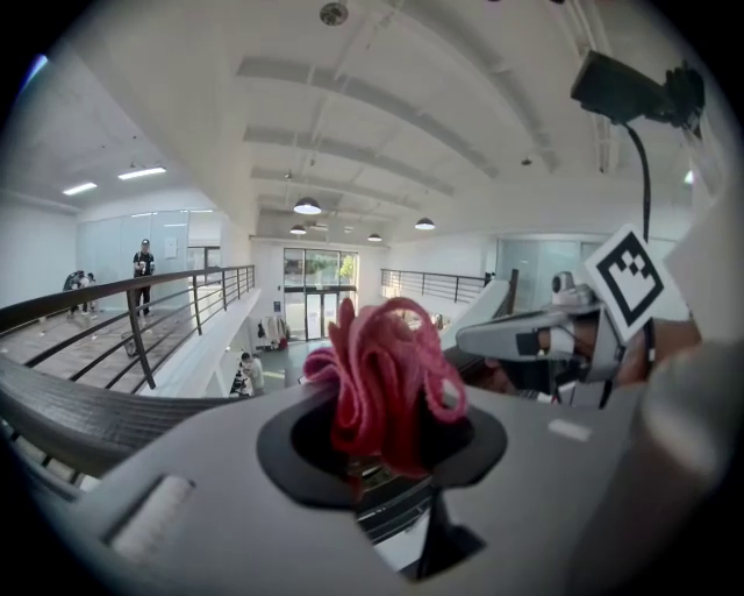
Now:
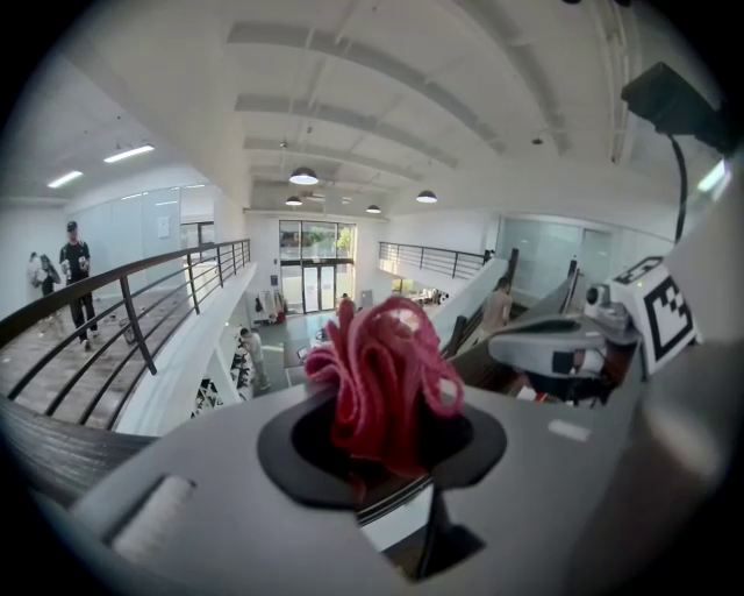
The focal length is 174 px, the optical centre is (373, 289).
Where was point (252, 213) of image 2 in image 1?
[258, 240]
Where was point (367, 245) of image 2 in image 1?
[370, 272]
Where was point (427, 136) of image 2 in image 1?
[423, 166]
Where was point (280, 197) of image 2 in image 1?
[285, 225]
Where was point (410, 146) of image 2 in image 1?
[408, 176]
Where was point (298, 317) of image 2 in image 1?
[300, 344]
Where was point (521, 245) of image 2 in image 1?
[521, 265]
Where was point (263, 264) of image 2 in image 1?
[267, 291]
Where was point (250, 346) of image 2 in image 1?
[251, 371]
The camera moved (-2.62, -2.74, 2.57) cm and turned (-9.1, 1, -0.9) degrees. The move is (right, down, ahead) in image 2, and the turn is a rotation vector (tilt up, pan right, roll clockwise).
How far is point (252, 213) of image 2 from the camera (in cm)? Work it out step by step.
Match in image 1: (258, 240)
Lens distortion: too large to triangulate
Depth by eye ≈ 531.7 cm
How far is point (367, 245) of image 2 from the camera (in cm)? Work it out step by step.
Match in image 1: (370, 272)
Lens distortion: small
Corrected for the turn = (370, 272) rotated by (9.1, -1, 0.9) degrees = (367, 243)
Parallax in y = 243 - 245 = -2 px, too small to triangulate
Depth by eye ≈ 823.0 cm
